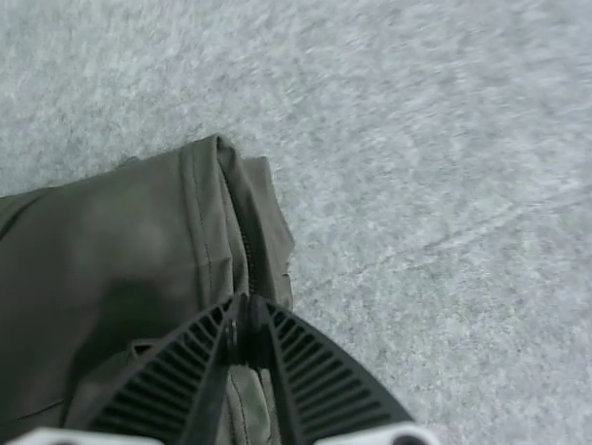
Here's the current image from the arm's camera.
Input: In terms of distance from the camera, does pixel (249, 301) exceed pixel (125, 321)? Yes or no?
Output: no
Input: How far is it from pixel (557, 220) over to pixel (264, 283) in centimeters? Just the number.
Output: 15.2
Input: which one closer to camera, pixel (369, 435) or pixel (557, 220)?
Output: pixel (369, 435)
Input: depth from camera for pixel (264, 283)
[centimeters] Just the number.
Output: 20.7
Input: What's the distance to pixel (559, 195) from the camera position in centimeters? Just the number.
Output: 22.8
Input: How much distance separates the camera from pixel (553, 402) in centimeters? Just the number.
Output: 21.2
